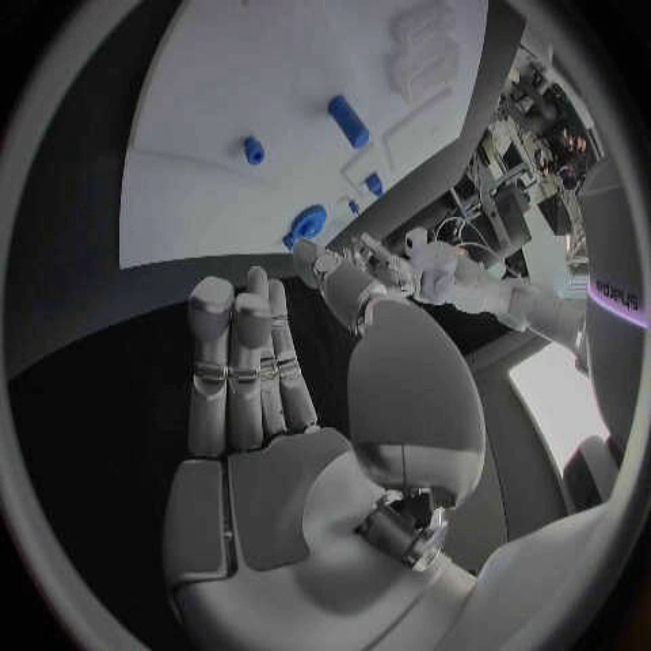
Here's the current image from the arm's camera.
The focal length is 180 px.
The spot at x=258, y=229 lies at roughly 22.5 centimeters from the camera.
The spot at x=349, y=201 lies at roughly 29.6 centimeters from the camera.
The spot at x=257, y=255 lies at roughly 28.7 centimeters from the camera.
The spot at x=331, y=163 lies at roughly 18.6 centimeters from the camera.
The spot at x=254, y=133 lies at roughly 10.2 centimeters from the camera.
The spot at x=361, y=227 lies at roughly 46.9 centimeters from the camera.
